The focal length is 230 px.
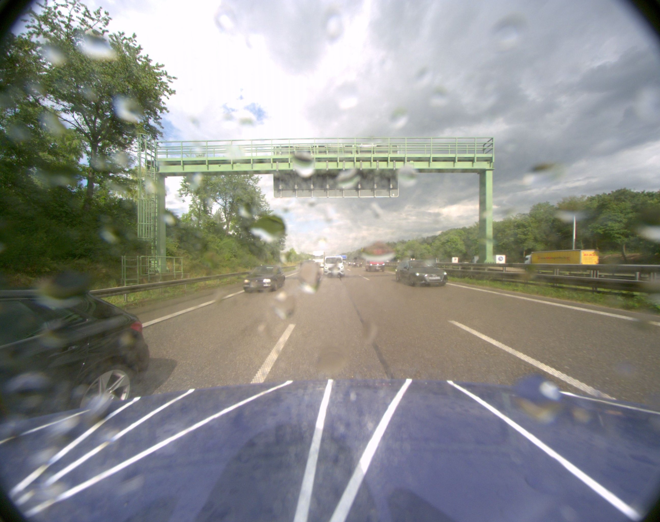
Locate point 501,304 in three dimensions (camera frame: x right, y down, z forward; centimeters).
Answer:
(584, 139, 796)

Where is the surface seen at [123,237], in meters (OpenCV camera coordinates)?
(-14.16, -1.78, 15.82)

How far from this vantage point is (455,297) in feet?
30.7

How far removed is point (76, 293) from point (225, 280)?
8.98 meters

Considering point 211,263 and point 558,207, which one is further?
point 558,207

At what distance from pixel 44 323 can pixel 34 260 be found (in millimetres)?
12651

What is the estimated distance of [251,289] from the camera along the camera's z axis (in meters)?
11.7

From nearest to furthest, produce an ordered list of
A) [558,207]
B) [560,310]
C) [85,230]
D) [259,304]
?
[560,310] < [259,304] < [85,230] < [558,207]

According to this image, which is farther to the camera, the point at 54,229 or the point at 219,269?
the point at 219,269

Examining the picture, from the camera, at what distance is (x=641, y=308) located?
6.02m

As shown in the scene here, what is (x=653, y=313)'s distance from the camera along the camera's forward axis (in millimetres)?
5513

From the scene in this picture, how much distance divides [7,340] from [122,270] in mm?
15381

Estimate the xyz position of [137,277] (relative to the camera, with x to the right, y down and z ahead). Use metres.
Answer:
(-9.98, 0.71, 11.92)

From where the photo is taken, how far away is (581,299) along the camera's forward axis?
7327mm

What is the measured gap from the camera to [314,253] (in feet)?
182

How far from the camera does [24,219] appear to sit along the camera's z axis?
1085cm

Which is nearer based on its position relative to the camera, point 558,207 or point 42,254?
point 42,254

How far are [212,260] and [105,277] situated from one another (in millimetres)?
10876

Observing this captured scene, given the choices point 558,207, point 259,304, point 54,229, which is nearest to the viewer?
point 259,304

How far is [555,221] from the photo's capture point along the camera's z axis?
241 feet

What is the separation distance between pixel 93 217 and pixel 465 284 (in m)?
23.6

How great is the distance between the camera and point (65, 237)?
11672 millimetres

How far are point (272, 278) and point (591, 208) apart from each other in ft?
266
